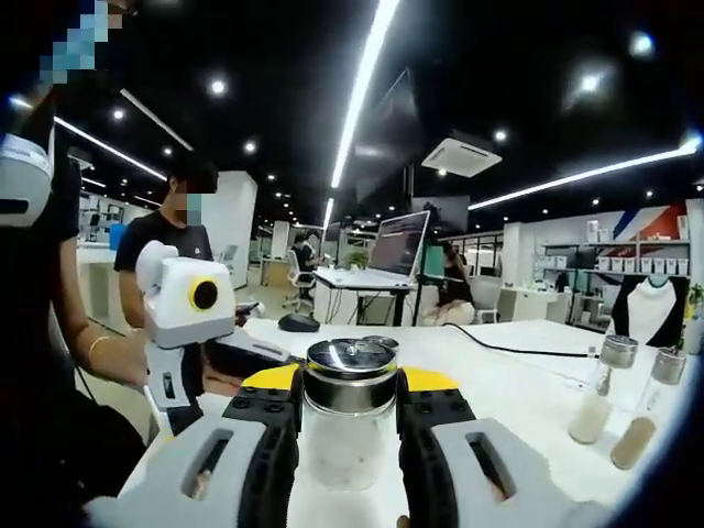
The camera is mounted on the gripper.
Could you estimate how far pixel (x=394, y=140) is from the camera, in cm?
Roughly 72.3 centimeters.
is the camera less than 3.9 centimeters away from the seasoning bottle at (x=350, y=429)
No
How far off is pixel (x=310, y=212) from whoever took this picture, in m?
Roughly 5.710 meters.
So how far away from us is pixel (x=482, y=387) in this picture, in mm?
I'd estimate 287 millimeters.
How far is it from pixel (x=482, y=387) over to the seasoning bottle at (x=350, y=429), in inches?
roughly 12.3 inches
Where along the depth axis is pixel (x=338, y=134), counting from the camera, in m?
About 3.155 meters from the camera.
